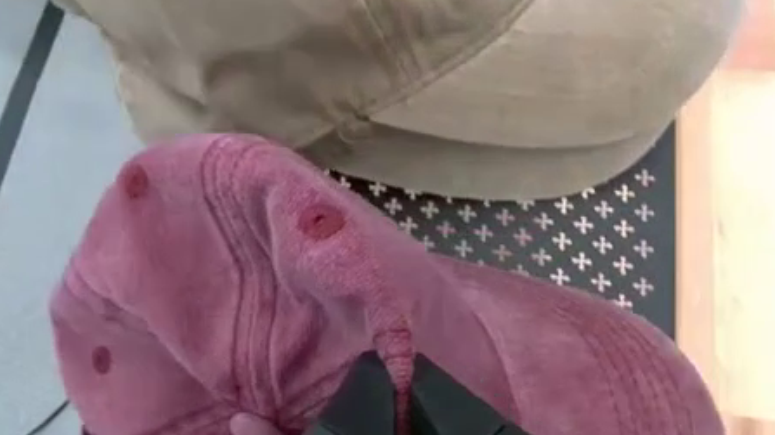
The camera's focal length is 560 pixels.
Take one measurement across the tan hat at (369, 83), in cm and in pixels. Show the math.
Physical span ≈ 23.0 cm
Edges: (120, 83), (701, 83)
Apparent span = 701 - 120 = 581 px
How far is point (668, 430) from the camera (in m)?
0.141
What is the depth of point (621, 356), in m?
0.144
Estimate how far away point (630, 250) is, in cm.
22.7
